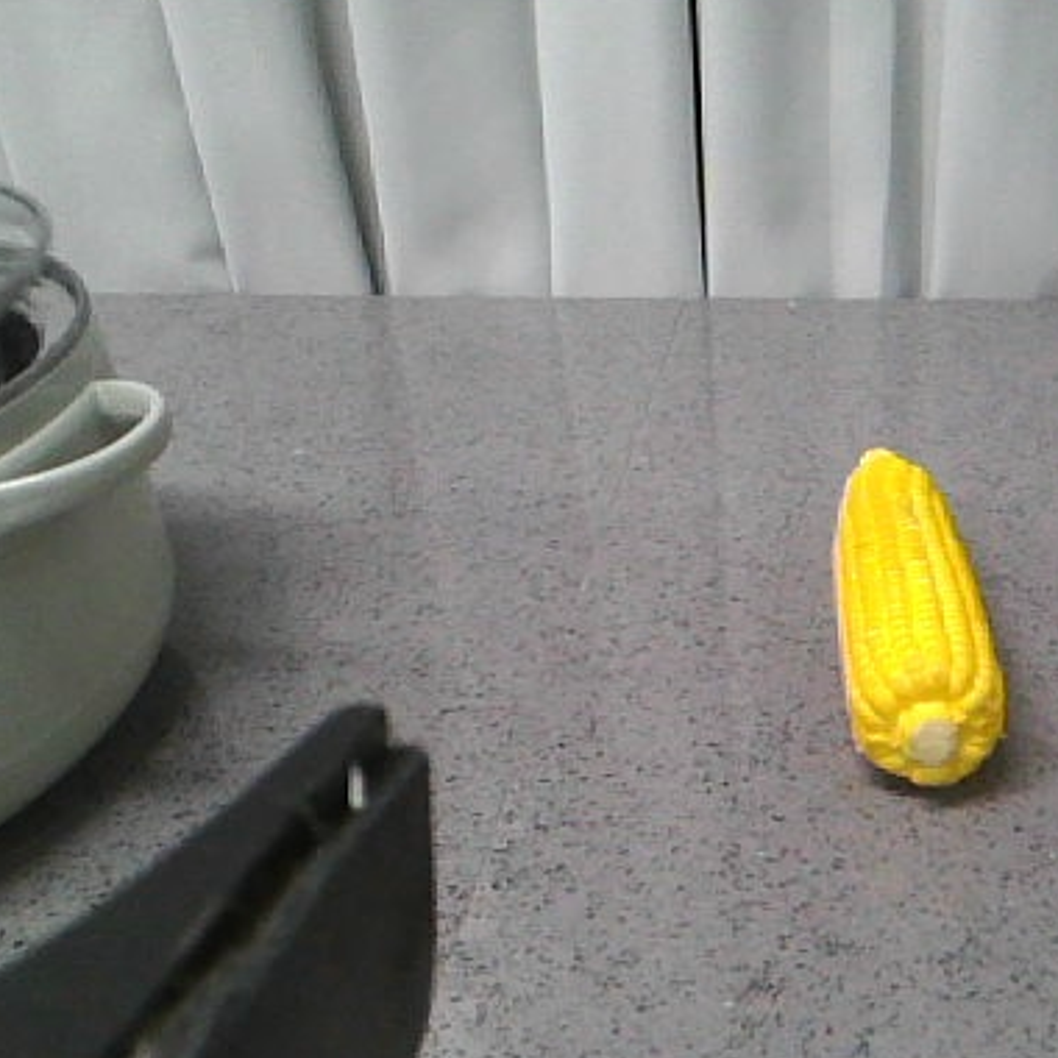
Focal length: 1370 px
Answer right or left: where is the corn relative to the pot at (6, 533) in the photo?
Right
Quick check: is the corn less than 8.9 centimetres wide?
Yes
